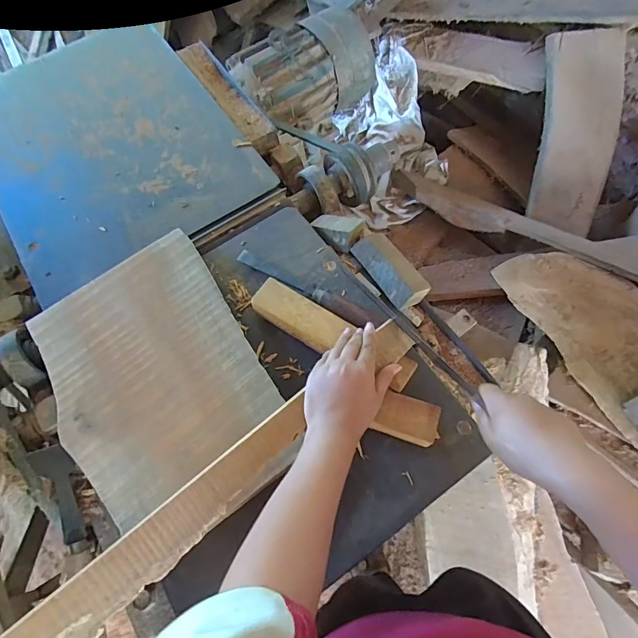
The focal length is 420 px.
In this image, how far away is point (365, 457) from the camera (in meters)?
0.497

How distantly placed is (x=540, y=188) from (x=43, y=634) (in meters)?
1.298

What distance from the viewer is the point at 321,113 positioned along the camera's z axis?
1142 mm

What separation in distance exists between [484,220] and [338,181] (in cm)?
57.5

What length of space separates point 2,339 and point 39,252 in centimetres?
13.8

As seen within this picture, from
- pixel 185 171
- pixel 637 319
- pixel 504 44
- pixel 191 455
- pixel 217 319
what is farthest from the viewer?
pixel 504 44

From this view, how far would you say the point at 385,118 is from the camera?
1353 millimetres

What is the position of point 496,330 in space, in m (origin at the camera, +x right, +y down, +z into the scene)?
(0.471, 0.032, 1.104)

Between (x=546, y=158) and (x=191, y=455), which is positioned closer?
(x=191, y=455)

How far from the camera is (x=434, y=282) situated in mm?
1168

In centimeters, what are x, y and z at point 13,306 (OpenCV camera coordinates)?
(-46.9, -1.9, 63.7)

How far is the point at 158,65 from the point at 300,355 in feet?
2.100

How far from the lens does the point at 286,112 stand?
1069 mm

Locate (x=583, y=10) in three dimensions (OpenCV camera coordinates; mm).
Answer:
(641, -747, 1006)

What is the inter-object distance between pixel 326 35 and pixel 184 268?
33.06 inches

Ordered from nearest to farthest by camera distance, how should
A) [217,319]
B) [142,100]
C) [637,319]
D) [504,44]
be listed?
1. [217,319]
2. [142,100]
3. [637,319]
4. [504,44]

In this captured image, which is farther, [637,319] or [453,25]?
[453,25]

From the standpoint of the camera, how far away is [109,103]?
0.751 meters

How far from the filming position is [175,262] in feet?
1.900

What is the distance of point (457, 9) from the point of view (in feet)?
3.890

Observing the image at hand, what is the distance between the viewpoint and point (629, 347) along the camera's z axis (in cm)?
87.7

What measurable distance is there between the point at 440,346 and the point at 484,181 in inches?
33.87

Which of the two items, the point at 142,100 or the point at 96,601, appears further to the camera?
the point at 142,100
